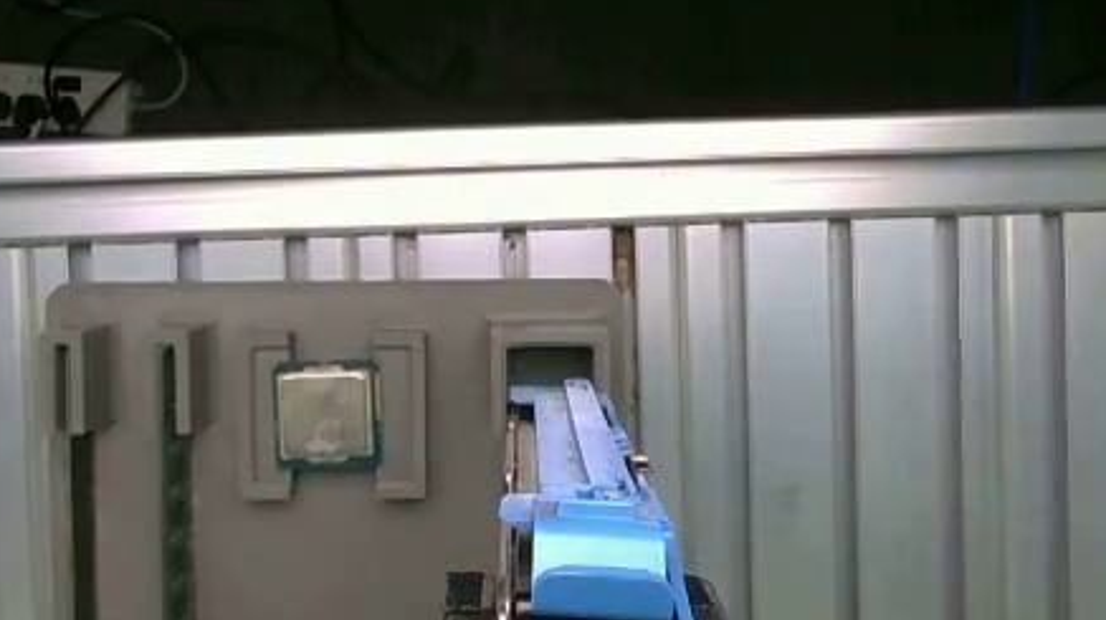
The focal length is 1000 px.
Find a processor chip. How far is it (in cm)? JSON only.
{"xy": [327, 416], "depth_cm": 34.6}
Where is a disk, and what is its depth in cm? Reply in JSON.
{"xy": [573, 456], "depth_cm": 18.8}
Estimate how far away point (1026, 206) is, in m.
0.37
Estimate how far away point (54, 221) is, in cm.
36.4
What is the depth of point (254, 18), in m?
1.19
